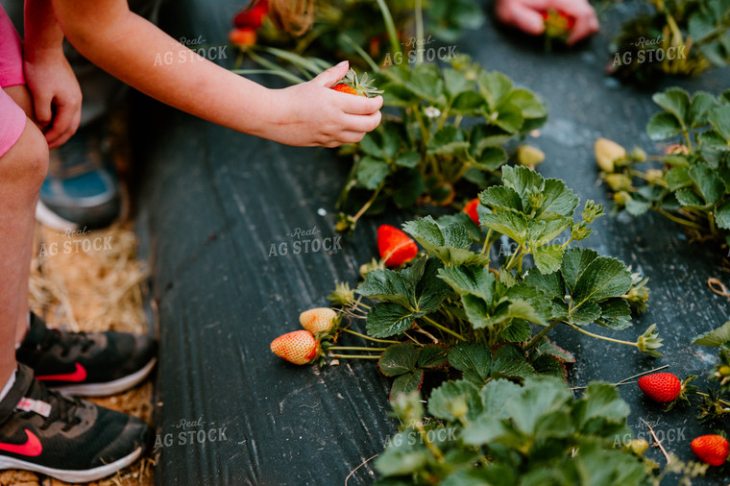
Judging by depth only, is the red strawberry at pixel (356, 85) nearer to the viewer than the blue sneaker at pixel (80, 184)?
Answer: yes
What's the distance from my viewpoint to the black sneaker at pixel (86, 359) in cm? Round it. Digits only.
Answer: 96
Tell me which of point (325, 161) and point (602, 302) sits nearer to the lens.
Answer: point (602, 302)
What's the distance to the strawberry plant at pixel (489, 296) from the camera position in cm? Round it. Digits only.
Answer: 75
